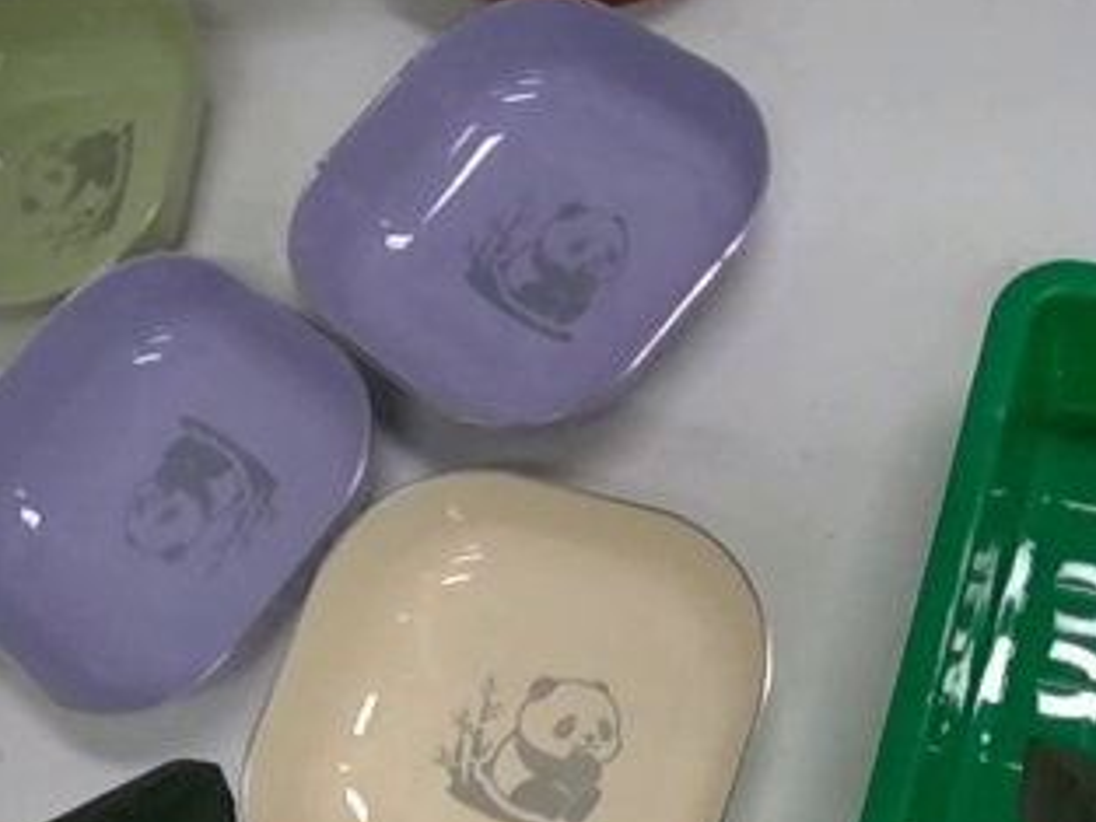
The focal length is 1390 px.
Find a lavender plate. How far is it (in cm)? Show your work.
Position in the image: (537, 201)
Opposite edges: (389, 374), (670, 43)
Apparent size = √((670 − 389)² + (374 − 43)²) = 434 px
Real size ≈ 14.3 cm
Distance from the camera = focal length × real size / apparent size = 1390 × 14.3 / 434 = 45.8 cm
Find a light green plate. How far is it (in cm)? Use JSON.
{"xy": [22, 155], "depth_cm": 54.3}
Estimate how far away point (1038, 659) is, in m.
0.392
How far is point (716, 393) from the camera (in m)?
0.444
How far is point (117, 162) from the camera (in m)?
0.531
